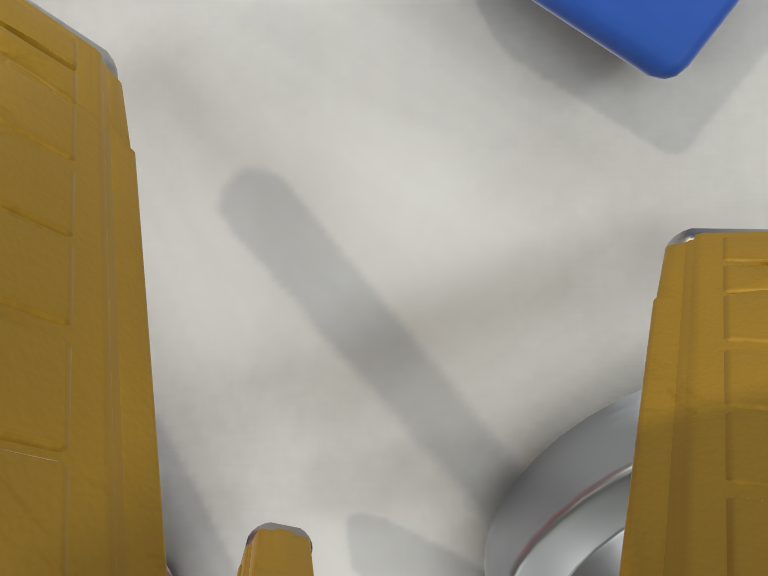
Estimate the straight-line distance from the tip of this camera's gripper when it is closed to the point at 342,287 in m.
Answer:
0.031

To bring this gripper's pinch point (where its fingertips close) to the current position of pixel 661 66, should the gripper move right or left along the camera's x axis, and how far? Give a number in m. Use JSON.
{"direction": "right", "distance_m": 0.054}

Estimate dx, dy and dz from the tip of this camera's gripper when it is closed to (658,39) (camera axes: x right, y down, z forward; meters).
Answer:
(0.052, -0.049, -0.020)

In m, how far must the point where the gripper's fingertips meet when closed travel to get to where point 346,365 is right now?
0.045

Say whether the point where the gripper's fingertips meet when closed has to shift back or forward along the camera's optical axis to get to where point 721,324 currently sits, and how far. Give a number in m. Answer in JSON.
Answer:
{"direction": "back", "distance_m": 0.037}

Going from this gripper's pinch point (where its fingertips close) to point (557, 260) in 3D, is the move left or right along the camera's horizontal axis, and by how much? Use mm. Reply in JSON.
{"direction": "right", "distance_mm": 47}

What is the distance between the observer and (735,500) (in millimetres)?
73

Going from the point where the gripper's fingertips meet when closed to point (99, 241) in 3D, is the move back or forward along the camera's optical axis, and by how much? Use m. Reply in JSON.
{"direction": "back", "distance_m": 0.060}

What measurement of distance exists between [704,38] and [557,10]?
2.6 cm

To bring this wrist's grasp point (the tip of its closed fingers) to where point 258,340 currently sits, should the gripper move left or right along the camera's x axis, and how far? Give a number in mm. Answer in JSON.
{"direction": "left", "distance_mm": 26}

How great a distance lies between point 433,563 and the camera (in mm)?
218

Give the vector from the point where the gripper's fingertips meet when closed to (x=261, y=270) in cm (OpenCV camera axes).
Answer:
(-2.4, -1.1, 2.8)

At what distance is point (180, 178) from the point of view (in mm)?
151

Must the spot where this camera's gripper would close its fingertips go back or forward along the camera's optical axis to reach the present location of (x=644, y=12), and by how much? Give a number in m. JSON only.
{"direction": "back", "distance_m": 0.022}

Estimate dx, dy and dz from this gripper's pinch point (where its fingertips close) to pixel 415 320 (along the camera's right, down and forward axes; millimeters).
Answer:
(13, 2, 35)

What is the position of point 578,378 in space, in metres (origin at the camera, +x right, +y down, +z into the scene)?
(0.052, 0.024, 0.181)

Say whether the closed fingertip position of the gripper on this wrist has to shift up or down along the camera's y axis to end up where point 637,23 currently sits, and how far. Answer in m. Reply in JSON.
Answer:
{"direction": "up", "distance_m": 0.051}

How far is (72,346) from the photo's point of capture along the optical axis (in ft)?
0.205
